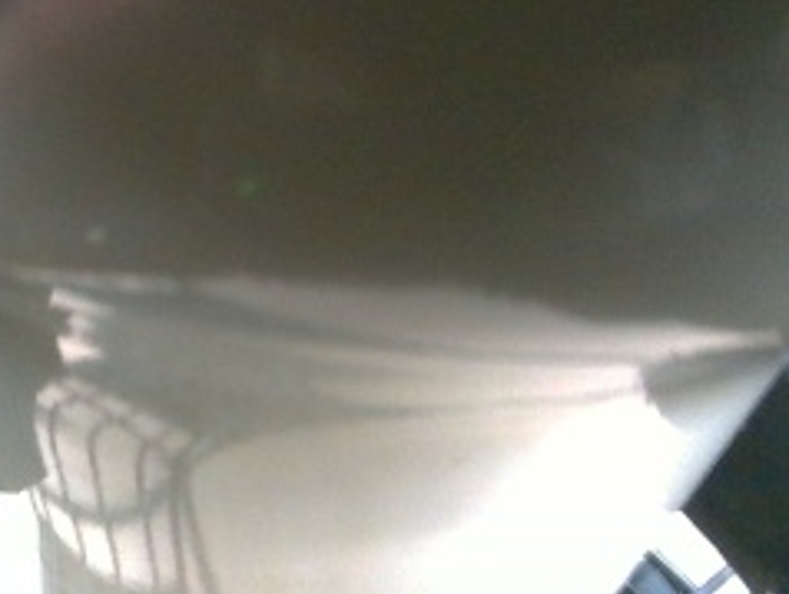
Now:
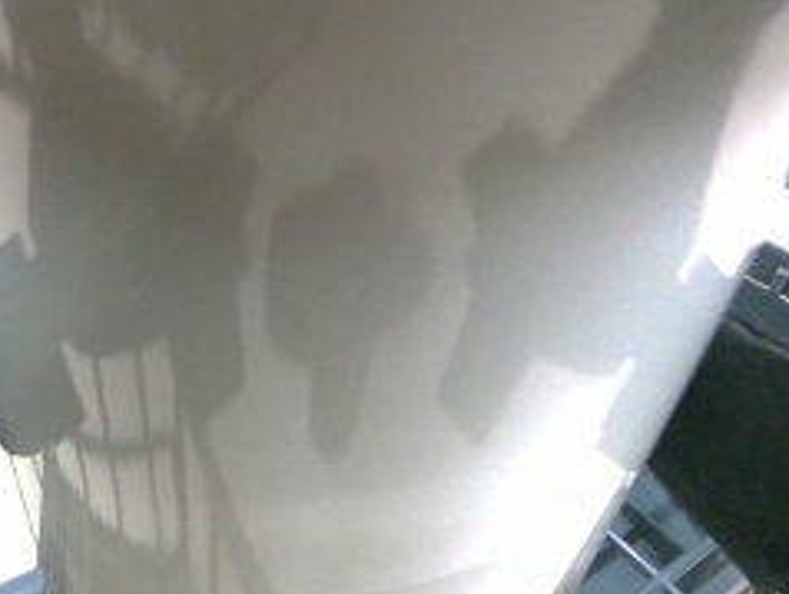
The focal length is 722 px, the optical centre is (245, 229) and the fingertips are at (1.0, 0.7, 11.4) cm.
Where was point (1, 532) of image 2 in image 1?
[14, 558]
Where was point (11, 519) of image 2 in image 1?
[26, 545]
